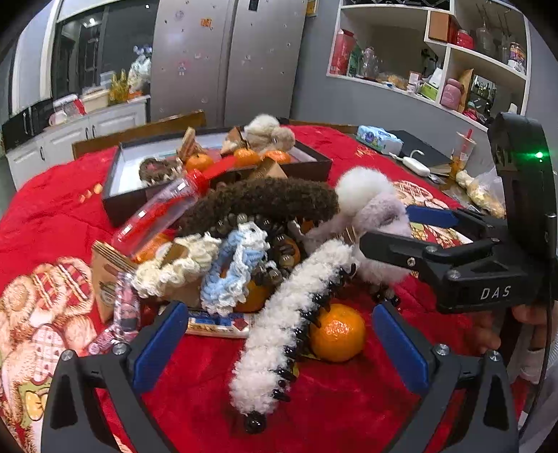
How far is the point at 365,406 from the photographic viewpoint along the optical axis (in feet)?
0.334

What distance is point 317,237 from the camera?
0.191 metres

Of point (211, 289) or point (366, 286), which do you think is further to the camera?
point (366, 286)

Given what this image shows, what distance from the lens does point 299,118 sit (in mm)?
1445

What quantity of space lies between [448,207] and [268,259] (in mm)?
450

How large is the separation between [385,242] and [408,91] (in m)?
1.043

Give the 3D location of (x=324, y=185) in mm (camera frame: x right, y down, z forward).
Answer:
(34, -30, 159)

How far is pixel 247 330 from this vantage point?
0.139 metres

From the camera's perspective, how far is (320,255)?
5.91 inches

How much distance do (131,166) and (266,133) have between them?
25.7 centimetres

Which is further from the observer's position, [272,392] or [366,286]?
[366,286]

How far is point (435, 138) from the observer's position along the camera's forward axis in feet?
2.335

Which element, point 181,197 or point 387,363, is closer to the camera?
point 387,363

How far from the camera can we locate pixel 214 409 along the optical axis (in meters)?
0.094

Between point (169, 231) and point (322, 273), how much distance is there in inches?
5.68

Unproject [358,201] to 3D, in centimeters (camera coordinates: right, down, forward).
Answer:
(6.3, -2.1, 16.5)

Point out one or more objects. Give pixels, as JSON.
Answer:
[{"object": "snack bag", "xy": [484, 193]}, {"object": "clear bottle", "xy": [161, 211]}, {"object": "drink cup", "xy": [463, 150]}]

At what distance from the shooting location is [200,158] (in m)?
0.289
